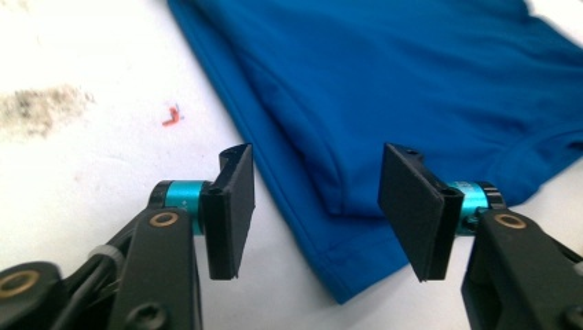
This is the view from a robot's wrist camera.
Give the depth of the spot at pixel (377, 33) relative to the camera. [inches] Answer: Roughly 8.0 in from the viewpoint.
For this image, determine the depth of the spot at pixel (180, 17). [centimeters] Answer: 17.3 cm.
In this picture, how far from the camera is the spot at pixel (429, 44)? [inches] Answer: Maybe 8.5 in.
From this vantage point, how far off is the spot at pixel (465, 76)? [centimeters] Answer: Its depth is about 21.2 cm.
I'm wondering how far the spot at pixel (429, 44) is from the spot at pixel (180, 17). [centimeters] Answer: approx 17.1 cm
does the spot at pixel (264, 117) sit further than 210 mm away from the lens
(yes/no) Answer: No
